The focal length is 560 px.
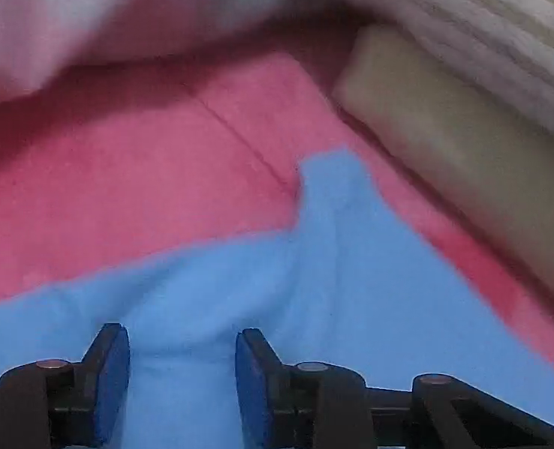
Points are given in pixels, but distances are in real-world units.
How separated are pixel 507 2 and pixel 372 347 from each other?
117 mm

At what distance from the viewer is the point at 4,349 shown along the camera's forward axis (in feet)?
0.436

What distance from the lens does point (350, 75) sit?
0.242 metres

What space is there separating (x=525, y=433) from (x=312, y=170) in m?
0.138

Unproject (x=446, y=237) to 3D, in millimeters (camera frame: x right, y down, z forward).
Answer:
(66, 5, 211)

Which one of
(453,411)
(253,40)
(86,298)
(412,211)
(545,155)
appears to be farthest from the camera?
(253,40)

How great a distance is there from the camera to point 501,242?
0.212 m

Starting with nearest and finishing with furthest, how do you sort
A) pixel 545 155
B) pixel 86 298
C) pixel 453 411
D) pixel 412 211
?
pixel 453 411
pixel 86 298
pixel 545 155
pixel 412 211

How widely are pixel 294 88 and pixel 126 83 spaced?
76 mm

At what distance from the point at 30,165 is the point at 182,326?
8.4cm

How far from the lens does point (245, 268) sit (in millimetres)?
172

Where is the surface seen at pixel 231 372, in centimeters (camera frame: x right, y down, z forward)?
(-1.2, 4.0, 14.9)

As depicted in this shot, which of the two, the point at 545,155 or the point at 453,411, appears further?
the point at 545,155

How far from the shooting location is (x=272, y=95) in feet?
0.808

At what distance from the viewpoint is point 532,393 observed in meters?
0.165

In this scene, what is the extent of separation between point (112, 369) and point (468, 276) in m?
0.134

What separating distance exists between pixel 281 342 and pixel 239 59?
0.150 meters

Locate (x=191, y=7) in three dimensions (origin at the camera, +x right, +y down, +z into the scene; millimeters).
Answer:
(-32, -87, 212)

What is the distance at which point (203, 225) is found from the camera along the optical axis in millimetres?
187

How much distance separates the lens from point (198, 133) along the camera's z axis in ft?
0.714

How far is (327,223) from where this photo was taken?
189 millimetres

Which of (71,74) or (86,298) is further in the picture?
(71,74)
